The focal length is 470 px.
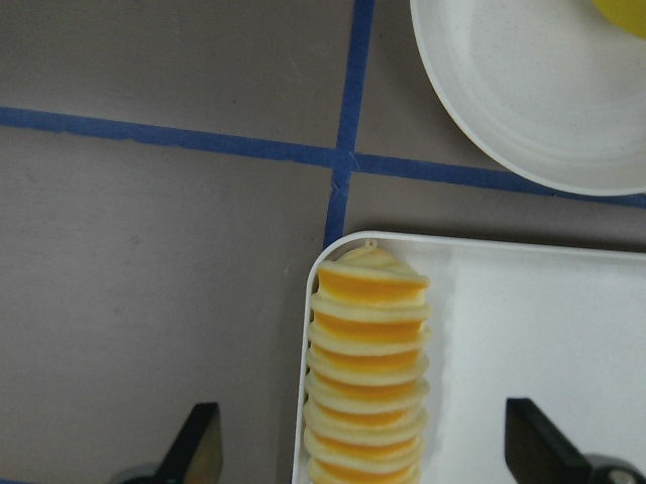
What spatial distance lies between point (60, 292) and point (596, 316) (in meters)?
0.308

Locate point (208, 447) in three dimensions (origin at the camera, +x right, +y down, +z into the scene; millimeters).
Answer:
(-33, 57, 131)

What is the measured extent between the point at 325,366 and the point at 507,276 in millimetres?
112

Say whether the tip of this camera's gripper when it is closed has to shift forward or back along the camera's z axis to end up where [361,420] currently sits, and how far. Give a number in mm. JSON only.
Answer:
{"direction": "forward", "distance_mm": 81}

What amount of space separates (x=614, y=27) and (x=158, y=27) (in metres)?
0.225

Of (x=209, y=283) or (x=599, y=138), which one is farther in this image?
(x=209, y=283)

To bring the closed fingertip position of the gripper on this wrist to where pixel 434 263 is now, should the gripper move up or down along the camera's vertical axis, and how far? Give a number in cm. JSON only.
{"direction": "up", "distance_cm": 4.6}

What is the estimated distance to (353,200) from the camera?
255mm

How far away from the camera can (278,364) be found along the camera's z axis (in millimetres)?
280

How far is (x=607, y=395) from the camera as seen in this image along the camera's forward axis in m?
0.276

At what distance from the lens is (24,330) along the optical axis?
280 millimetres

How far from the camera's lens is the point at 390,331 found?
0.228 m

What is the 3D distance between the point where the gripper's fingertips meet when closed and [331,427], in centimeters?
9.5

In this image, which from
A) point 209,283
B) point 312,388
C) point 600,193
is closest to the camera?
point 600,193

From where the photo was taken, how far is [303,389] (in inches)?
10.57

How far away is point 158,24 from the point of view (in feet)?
0.776

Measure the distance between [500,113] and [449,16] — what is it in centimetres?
5.3

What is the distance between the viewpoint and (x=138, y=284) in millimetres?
270

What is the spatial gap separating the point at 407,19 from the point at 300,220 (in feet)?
0.379

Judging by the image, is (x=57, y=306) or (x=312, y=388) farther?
(x=57, y=306)

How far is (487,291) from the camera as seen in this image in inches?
10.36

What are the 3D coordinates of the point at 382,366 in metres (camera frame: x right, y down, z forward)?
(0.028, 0.061, 0.231)

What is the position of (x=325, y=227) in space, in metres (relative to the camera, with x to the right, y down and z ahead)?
(0.000, -0.008, 0.259)

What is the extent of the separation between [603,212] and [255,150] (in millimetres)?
190

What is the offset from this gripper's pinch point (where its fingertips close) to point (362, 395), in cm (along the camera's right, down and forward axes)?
(0.7, 2.0, 7.6)

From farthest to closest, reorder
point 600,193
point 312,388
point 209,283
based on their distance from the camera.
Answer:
1. point 209,283
2. point 312,388
3. point 600,193
